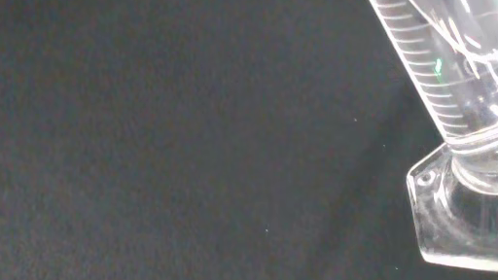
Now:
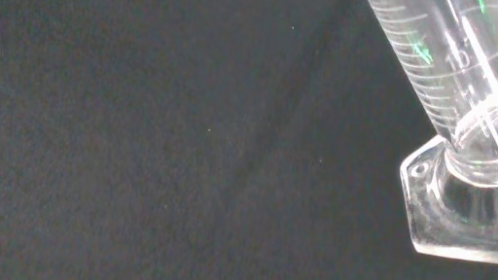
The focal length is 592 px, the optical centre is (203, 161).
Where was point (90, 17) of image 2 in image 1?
[140, 109]
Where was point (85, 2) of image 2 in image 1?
[134, 93]
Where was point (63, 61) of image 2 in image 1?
[110, 154]
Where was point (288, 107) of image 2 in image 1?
[354, 206]
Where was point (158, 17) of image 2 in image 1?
[209, 108]
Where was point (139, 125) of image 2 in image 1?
[189, 223]
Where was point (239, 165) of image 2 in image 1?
[302, 271]
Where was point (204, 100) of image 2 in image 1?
[260, 196]
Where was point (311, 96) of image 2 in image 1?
[380, 194]
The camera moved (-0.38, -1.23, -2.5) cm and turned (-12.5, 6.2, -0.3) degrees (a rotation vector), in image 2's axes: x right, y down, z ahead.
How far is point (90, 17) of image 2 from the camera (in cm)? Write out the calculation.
In image 1: (140, 109)
Lens distortion: small
With the camera's turn undone = (140, 109) rotated by (12.5, -6.2, 0.3) degrees = (70, -29)
Disparity in y = -29 − 17 = -46 px
Pixels from centre = -29 − 161 = -190 px
Depth = (focal length × move down − pixels from centre × move ahead) ÷ disparity = (592 × (-1.23) − (-190) × (-2.5)) ÷ (-46) = (-728.16 − 475) ÷ (-46) = -1203.16 ÷ (-46) = 26.2 cm
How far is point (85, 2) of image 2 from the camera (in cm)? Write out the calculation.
In image 1: (134, 93)
Lens distortion: small
With the camera's turn undone = (134, 93) rotated by (12.5, -6.2, 0.3) degrees = (63, -47)
Disparity in y = -47 − 2 = -49 px
Pixels from centre = -47 − 161 = -208 px
Depth = (focal length × move down − pixels from centre × move ahead) ÷ disparity = (592 × (-1.23) − (-208) × (-2.5)) ÷ (-49) = (-728.16 − 520) ÷ (-49) = -1248.16 ÷ (-49) = 25.5 cm
